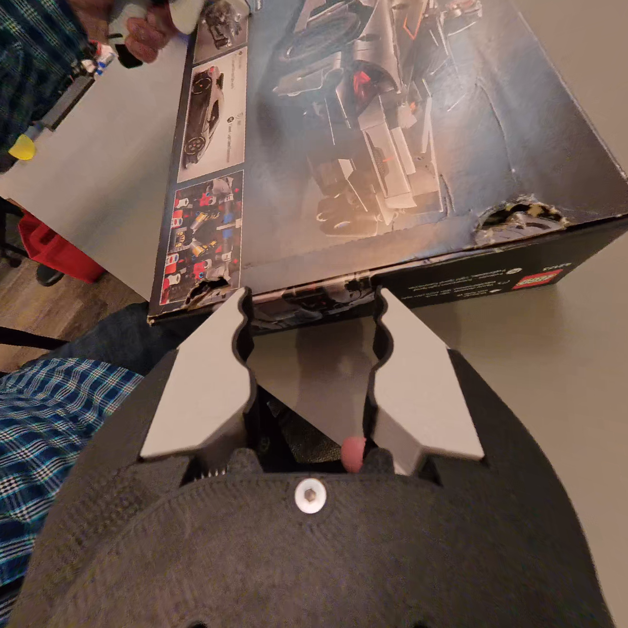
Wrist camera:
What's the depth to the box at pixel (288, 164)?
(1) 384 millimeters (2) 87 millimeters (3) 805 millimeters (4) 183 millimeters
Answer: 4
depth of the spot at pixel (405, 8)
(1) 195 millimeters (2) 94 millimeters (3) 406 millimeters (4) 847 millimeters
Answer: 1
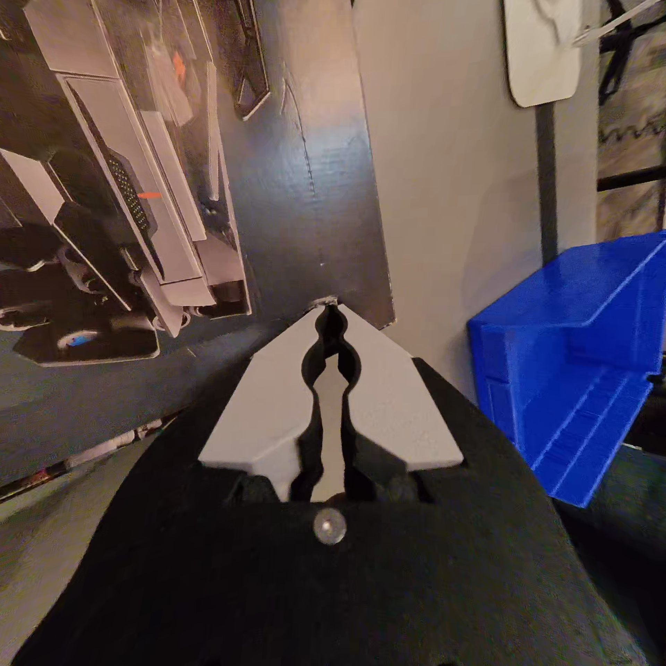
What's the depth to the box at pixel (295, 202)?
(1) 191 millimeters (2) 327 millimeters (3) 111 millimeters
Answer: 3
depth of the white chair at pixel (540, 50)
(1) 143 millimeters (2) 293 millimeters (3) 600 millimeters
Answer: 2
